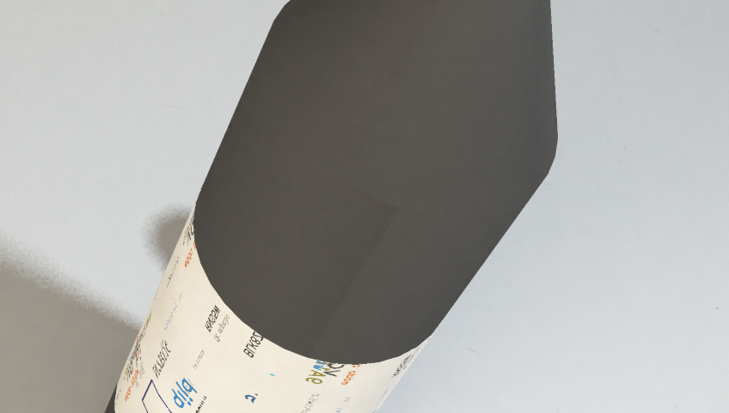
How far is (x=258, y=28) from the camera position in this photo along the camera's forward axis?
73.4 cm

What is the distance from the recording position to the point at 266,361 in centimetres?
43.9

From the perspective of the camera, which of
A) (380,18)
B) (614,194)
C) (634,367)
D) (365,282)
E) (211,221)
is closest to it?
(380,18)

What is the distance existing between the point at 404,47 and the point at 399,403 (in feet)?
0.958

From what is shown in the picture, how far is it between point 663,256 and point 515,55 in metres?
0.394

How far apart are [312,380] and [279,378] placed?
10 mm

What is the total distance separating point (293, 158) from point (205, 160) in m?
0.293

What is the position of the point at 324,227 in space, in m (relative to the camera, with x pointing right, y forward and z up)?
(-0.011, 0.389, -0.006)

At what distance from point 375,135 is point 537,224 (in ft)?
1.185

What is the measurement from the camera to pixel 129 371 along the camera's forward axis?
51.4 centimetres

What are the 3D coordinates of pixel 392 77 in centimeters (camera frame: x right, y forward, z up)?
(0.7, 36.5, 3.3)

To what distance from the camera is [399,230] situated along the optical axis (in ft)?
1.257

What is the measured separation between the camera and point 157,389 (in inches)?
19.14

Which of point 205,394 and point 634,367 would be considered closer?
point 205,394

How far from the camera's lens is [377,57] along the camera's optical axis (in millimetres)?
366

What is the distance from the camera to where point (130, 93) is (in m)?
0.678

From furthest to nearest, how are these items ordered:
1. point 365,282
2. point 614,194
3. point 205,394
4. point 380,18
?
point 614,194 > point 205,394 > point 365,282 > point 380,18

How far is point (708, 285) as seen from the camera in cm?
73.6

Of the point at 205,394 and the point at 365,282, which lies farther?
the point at 205,394

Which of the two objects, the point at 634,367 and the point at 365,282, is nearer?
the point at 365,282

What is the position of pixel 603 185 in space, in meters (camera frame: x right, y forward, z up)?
(0.125, 0.753, 0.011)

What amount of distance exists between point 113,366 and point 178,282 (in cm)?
14.2

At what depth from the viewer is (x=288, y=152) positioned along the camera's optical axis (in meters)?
0.383
